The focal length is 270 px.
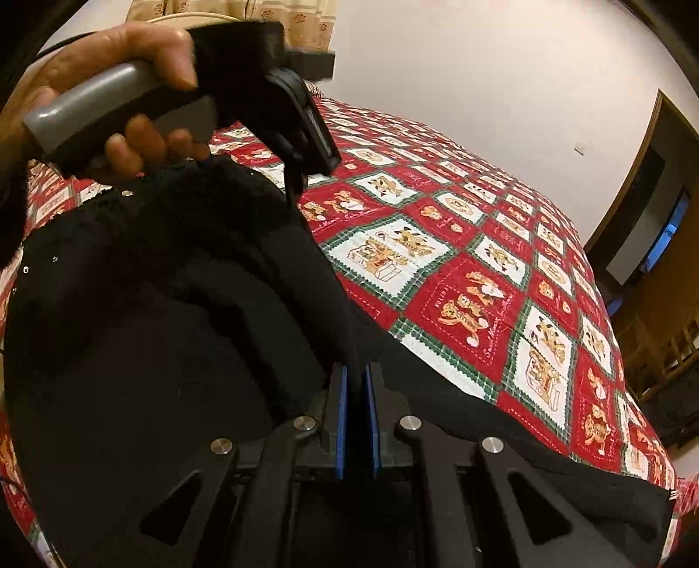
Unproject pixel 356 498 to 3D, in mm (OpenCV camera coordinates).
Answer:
(2, 95, 104)

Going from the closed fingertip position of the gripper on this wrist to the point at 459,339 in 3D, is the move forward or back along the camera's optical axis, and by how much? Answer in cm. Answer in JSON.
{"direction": "forward", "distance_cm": 6.9}

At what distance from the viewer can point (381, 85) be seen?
157.3cm

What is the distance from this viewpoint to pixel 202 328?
0.151m

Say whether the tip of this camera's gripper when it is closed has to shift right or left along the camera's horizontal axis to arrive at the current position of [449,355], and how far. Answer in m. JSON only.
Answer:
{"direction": "right", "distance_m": 0.070}

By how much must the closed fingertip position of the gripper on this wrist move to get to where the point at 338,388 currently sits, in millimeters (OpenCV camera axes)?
(-6, -3, -30)

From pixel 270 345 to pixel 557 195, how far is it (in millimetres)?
2242

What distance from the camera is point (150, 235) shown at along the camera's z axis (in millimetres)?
175

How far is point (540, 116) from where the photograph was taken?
121.9 cm

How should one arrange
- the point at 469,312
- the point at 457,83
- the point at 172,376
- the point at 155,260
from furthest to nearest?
the point at 457,83, the point at 469,312, the point at 155,260, the point at 172,376

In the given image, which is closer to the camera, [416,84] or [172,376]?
[172,376]

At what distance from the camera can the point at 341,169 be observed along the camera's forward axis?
1.243ft

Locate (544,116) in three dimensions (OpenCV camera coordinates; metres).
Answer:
(1.379, -1.327, 1.203)

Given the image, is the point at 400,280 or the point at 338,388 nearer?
the point at 338,388

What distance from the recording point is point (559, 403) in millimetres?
173

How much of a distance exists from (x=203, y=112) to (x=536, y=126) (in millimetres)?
2166

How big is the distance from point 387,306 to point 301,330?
0.082 meters

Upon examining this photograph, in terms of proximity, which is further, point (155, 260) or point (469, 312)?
point (469, 312)

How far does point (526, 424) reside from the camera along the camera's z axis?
0.153 metres

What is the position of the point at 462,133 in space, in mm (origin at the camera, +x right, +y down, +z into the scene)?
(812, -1233, 1582)

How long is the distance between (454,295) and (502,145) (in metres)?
1.964

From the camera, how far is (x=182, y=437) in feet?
0.353

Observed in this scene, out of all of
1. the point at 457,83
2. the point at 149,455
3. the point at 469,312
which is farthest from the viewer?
the point at 457,83

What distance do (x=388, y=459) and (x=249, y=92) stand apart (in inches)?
6.67

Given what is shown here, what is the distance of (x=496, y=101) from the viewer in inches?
51.87

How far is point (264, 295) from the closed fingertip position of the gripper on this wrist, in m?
0.073

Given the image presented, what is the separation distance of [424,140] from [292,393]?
3.431ft
